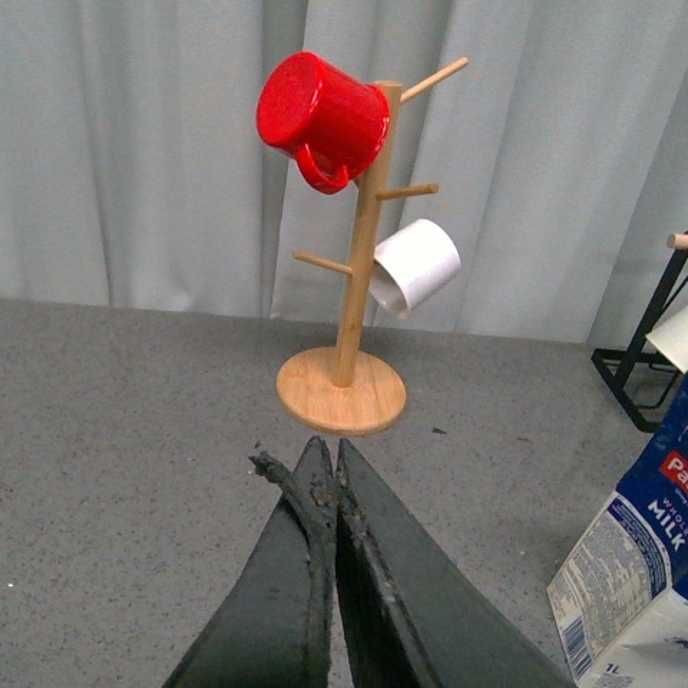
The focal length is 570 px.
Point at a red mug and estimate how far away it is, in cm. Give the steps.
Position in the image: (320, 118)
Opposite edges: (261, 93), (377, 154)
Span in the image = √((377 - 261)² + (154 - 93)²) = 131 px
Real span ≈ 9.3 cm
Distance = focal length × real span / span in the image = 570 × 9.3 / 131 = 40.5 cm
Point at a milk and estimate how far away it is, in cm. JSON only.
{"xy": [657, 561], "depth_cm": 30.8}
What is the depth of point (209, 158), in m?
0.598
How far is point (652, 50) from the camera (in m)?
0.531
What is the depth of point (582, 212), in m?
0.612
